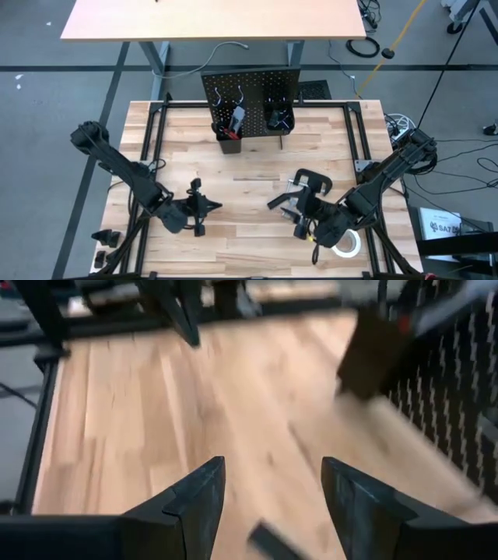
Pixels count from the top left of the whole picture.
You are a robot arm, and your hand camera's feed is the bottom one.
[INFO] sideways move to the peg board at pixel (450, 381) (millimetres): 260 right
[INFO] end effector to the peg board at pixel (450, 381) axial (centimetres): 23.8
